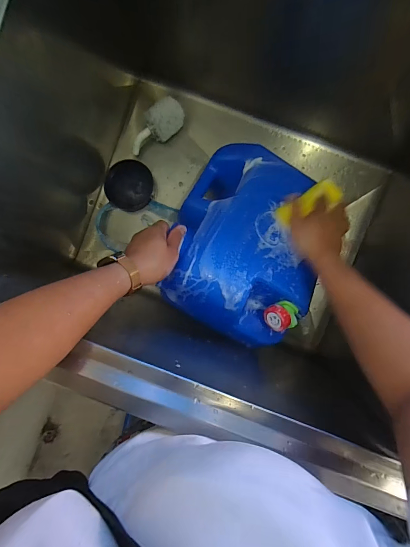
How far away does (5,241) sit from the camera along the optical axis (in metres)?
0.458

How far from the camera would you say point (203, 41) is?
713 mm

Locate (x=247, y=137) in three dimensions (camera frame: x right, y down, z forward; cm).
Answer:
(9.4, -30.4, 68.7)

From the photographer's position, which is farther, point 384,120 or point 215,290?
point 384,120

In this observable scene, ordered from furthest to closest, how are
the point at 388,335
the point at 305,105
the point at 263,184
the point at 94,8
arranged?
the point at 305,105, the point at 94,8, the point at 263,184, the point at 388,335

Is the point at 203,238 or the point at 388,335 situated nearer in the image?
the point at 388,335

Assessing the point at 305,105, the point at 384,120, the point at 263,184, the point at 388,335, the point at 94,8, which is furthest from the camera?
the point at 305,105

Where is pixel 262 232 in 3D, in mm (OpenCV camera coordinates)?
(89, -64, 479)

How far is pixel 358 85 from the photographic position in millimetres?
778

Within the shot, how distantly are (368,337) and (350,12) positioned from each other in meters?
0.768

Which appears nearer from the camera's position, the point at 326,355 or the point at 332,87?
the point at 326,355

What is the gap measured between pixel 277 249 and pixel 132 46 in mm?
575

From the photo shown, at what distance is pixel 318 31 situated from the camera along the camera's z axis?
0.747 m

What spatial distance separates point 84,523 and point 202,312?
33.2 centimetres

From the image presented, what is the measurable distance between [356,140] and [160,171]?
0.557 metres

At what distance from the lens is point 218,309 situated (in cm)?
45.5

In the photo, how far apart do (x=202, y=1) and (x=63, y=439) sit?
1359mm

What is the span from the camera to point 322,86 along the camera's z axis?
82.1cm

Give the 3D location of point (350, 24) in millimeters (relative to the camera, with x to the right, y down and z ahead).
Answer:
(337, -577, 714)

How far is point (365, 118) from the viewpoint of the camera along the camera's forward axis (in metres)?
0.806

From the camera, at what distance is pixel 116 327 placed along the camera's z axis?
2.454 ft

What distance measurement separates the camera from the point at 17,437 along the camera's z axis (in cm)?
92.3

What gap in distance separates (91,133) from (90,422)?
101.2cm
